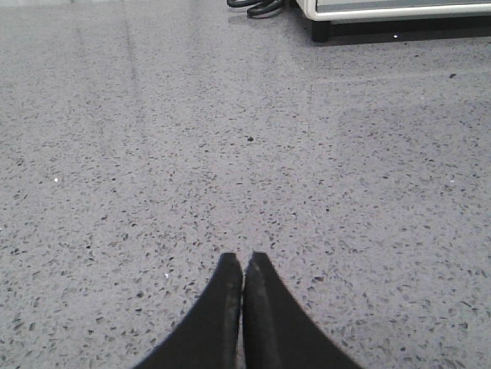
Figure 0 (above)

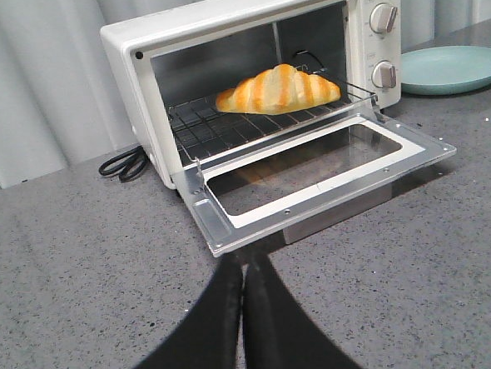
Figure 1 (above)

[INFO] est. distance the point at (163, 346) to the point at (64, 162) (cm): 67
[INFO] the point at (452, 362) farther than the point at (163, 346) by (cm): 22
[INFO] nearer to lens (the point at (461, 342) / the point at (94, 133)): point at (461, 342)
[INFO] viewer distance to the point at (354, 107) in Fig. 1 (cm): 53
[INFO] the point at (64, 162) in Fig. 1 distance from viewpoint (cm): 68
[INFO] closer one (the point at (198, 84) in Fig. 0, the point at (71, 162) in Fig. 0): point at (71, 162) in Fig. 0
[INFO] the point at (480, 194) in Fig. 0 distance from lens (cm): 21
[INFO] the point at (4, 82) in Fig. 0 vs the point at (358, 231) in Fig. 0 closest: point at (358, 231) in Fig. 0
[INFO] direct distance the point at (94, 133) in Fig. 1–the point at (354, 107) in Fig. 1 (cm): 42
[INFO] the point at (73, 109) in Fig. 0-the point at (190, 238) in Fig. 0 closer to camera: point at (190, 238) in Fig. 0
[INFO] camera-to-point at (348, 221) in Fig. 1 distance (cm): 43
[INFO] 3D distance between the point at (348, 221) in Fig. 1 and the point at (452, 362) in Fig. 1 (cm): 17
